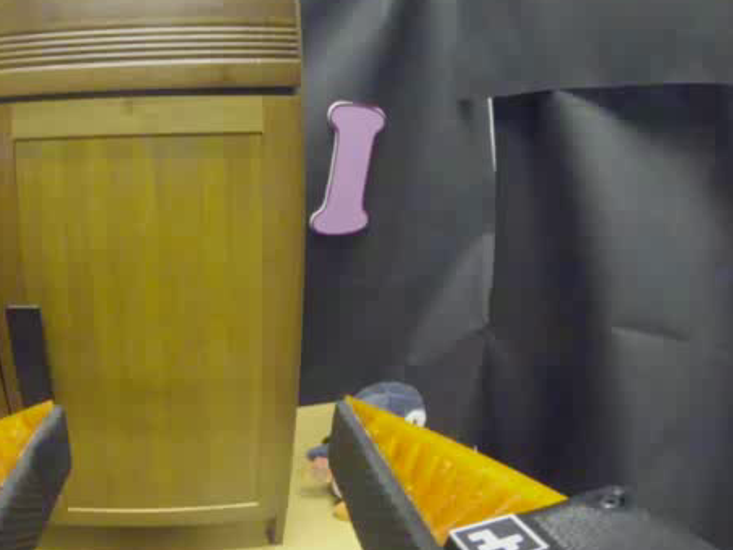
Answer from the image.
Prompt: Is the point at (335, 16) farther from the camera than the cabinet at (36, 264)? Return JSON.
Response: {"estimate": true}

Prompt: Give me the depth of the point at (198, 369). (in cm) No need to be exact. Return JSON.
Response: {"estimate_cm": 45}

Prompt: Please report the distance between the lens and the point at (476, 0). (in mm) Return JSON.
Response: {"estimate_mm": 1009}

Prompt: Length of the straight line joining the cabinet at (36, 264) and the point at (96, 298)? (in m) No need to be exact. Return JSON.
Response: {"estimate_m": 0.06}

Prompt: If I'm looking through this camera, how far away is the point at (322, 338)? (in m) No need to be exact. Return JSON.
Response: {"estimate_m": 1.14}

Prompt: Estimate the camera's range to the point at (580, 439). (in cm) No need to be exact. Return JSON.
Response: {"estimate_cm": 88}

